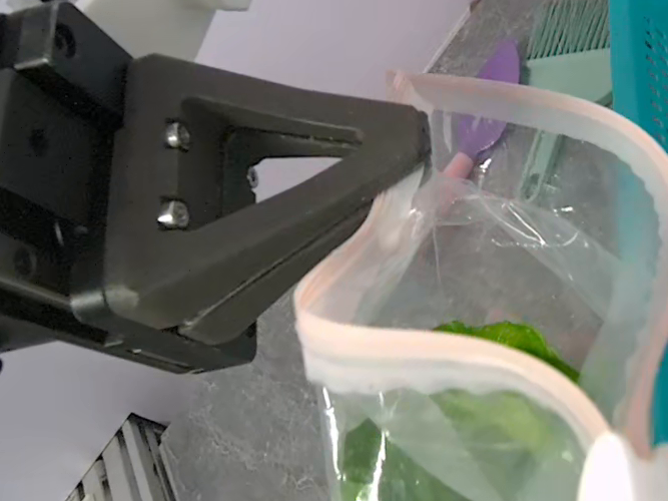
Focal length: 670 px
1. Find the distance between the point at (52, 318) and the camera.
18.0 cm
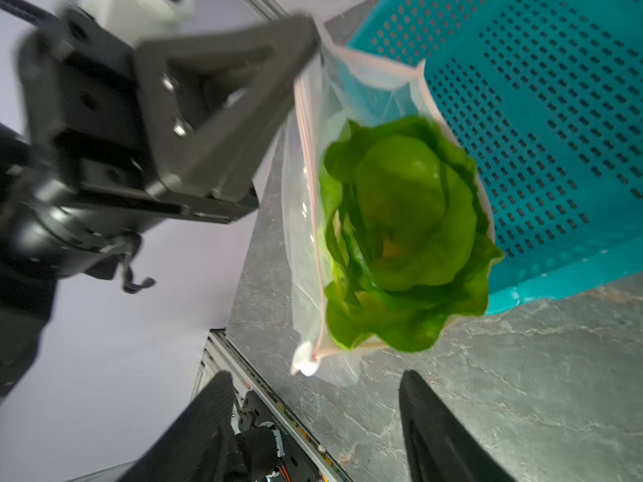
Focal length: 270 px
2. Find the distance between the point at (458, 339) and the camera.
30.4 cm
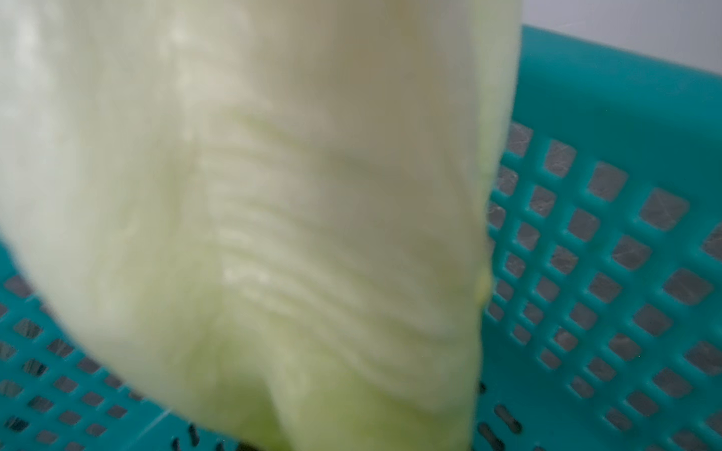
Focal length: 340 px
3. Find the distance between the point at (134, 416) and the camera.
14.3 cm
